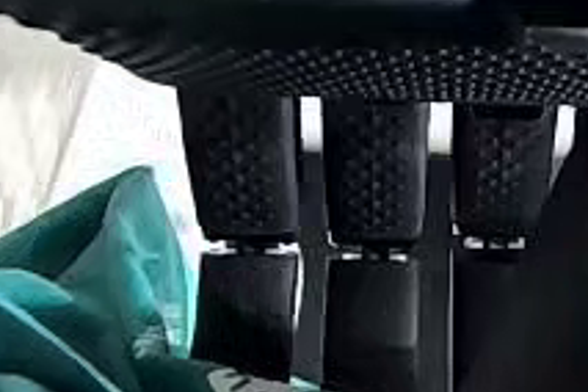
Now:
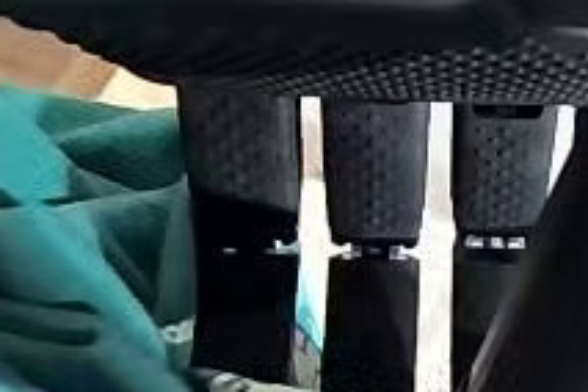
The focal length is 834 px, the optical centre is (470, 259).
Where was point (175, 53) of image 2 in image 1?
on the gripper
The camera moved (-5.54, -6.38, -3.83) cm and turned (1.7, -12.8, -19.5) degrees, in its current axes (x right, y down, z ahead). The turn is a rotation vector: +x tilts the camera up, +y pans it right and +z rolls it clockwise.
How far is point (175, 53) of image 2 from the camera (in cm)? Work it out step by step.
Match in image 1: it moves with the camera, so can't triangulate
Estimated depth ≈ 8.9 cm
